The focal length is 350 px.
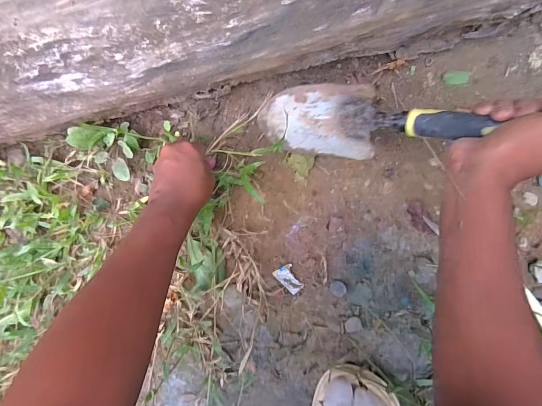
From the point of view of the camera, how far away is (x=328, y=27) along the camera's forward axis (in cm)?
34.9

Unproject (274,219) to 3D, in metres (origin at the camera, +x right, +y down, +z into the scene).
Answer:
(0.004, 0.022, 0.451)

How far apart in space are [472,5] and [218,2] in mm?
259

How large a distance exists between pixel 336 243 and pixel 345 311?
8.5cm

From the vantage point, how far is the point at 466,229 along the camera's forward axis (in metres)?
0.273

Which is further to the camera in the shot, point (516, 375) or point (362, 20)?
point (362, 20)

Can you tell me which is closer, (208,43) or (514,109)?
(514,109)

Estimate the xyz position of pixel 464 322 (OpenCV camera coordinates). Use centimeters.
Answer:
(14.3, 8.9, 26.2)

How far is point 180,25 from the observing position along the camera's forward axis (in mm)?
328

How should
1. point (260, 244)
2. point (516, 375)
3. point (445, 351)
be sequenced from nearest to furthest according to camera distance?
point (516, 375) → point (445, 351) → point (260, 244)

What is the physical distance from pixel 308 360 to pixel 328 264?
0.124 m

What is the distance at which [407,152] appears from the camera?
45.1 cm

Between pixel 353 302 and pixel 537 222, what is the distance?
238mm

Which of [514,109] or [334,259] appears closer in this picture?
[514,109]

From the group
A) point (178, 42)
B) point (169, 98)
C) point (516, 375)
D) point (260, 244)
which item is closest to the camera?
point (516, 375)

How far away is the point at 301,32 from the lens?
0.349 m

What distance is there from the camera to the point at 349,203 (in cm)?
44.6

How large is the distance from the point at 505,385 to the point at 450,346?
0.127 feet

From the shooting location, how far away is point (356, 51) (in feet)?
1.318

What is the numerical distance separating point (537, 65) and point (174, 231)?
0.483 m

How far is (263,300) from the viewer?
0.437 m

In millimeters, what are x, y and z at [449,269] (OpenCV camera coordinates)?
(140, 52, 276)

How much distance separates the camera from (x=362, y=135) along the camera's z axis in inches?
15.12
